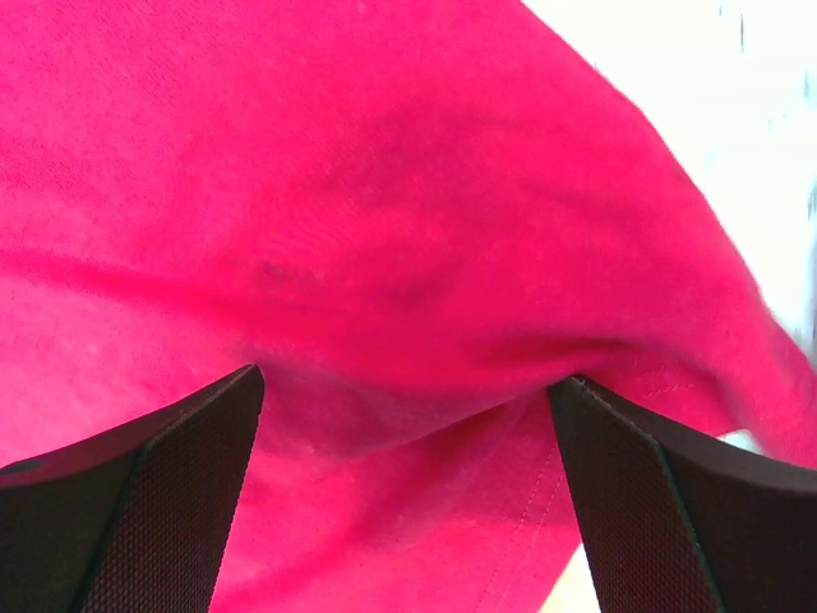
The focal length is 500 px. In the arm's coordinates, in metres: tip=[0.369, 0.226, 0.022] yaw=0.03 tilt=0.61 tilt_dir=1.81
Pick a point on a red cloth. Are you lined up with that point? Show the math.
Red cloth: pixel (398, 204)
Where the gripper would land if lowered vertically: (404, 376)
Offset right in the picture ≈ -0.003 m
Offset up in the picture ≈ 0.049 m
Picture right, in the arm's axes = (cos(yaw), sin(yaw)) = (cos(0.03), sin(0.03)) = (1.000, 0.030)
Picture up, in the arm's axes = (-sin(yaw), cos(yaw)) = (-0.030, 1.000)
Move = offset right · picture right + offset up · picture up = -0.003 · (1.000, 0.030) + 0.049 · (-0.030, 1.000) = (-0.004, 0.049) m
New position = tip + move = (0.369, 0.226) + (-0.004, 0.049) = (0.365, 0.275) m
Distance to move = √((-0.004)² + 0.049²) = 0.049 m
Lined up (within 0.02 m)? 0.049 ≥ 0.02, so no
